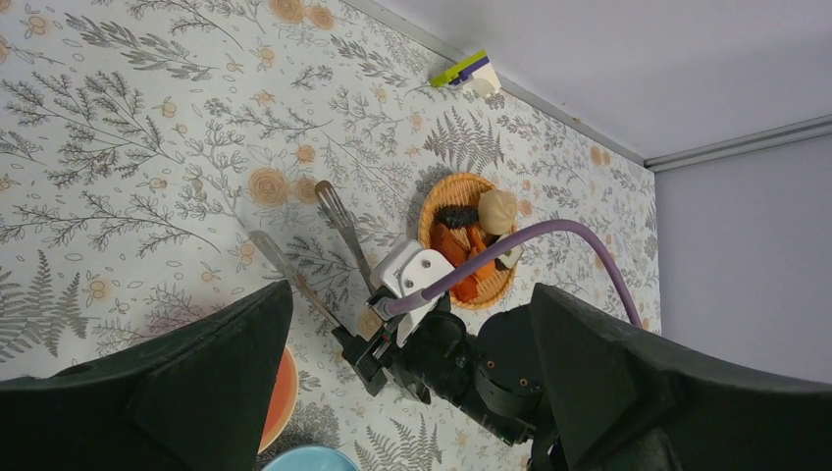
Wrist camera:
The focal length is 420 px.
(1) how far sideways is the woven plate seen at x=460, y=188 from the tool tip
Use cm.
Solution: right: 5.7
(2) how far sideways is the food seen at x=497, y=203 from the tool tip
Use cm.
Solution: right: 10.5
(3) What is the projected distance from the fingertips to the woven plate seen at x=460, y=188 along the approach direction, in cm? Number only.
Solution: 32.6
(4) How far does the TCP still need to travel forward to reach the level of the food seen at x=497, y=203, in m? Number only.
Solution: 0.305
